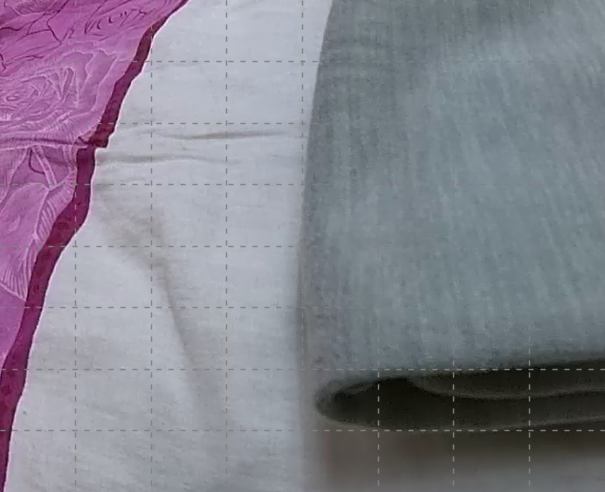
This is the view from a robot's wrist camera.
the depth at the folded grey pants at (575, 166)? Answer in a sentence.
The scene depth at the folded grey pants at (575, 166) is 9.8 cm.
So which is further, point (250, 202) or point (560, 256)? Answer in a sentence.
Between point (560, 256) and point (250, 202), the one that lies farther from the camera is point (250, 202).
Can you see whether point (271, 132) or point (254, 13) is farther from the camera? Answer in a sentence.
In terms of distance to the camera, between point (271, 132) and point (254, 13) the larger belongs to point (254, 13).
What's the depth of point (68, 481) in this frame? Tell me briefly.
Point (68, 481) sits 10.5 cm from the camera.
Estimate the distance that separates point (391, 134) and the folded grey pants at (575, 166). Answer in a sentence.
Going straight from point (391, 134) to the folded grey pants at (575, 166) covers 3.9 cm.
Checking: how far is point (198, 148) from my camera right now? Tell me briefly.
The camera is separated from point (198, 148) by 16.4 cm.
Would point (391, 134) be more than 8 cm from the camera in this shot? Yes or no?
Yes
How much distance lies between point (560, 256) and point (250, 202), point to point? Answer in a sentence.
The segment joining point (560, 256) and point (250, 202) has a length of 8.3 cm.
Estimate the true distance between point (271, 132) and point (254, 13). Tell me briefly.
As the crow flies, point (271, 132) to point (254, 13) is 9.1 cm.
